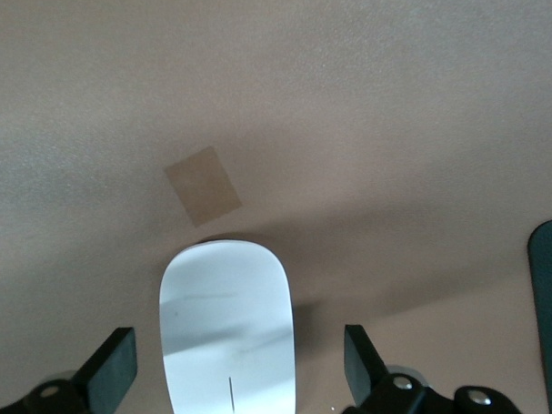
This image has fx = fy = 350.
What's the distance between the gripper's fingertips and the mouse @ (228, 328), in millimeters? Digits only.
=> 11
